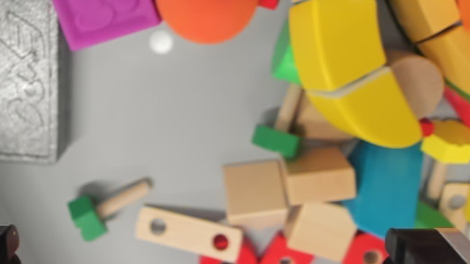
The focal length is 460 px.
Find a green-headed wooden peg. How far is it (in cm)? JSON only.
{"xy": [107, 209], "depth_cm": 33.2}
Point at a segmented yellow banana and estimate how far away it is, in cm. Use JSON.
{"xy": [347, 35], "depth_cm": 24.7}
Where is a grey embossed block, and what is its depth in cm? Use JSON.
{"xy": [20, 67], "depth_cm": 28.5}
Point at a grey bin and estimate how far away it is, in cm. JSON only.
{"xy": [151, 136], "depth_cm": 33.2}
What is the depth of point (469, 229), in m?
0.36
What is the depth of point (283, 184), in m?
0.33
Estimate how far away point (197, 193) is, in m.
0.35
